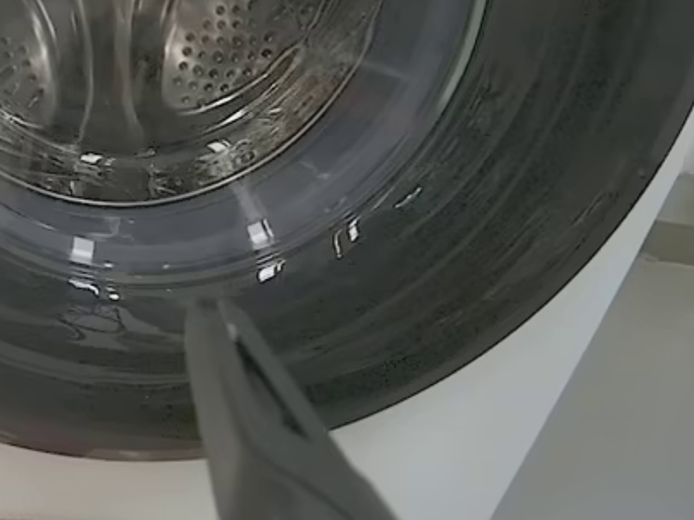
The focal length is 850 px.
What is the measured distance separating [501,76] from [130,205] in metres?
0.187

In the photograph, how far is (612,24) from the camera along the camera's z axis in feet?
1.287

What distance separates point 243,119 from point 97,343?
0.138 m

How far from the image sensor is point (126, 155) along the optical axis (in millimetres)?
437

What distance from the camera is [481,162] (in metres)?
0.425

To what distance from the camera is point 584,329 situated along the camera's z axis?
21.22 inches

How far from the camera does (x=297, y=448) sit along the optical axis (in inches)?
3.35

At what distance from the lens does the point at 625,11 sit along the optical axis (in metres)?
0.389

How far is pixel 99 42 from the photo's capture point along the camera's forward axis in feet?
1.319

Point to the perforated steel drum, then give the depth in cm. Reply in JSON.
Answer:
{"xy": [223, 45], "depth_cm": 42.4}

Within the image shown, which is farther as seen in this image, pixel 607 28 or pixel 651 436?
pixel 651 436

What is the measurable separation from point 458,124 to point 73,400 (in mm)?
228

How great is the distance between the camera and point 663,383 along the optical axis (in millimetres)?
1135

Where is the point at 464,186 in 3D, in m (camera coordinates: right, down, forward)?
(0.050, -0.034, 0.430)

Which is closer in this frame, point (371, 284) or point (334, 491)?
point (334, 491)

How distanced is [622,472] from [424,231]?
0.606m

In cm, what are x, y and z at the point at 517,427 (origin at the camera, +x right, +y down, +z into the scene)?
(9.3, 9.7, 57.3)

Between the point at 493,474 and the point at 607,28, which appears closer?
the point at 607,28
